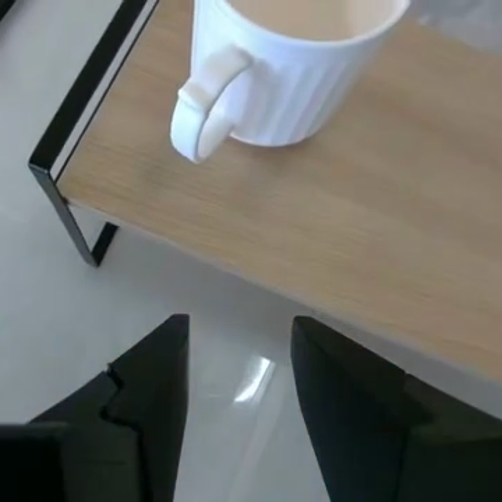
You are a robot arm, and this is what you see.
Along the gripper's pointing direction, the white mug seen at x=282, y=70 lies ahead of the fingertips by 9.2 centimeters.
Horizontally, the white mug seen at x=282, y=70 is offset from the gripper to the right.
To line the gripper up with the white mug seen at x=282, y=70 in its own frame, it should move 2.1 centimeters right and 6.3 centimeters up.
